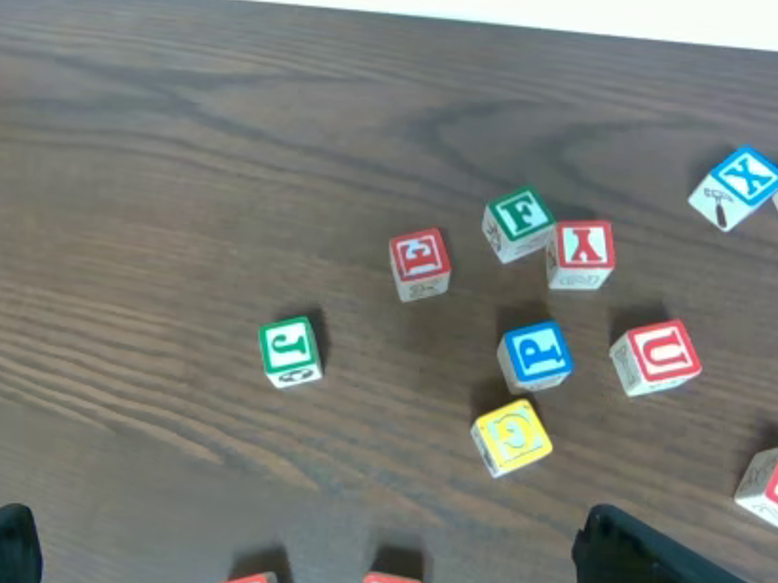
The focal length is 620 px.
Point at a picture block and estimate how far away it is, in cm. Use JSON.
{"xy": [418, 249], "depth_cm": 36.5}
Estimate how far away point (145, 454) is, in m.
0.380
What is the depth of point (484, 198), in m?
0.403
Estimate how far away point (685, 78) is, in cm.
41.1
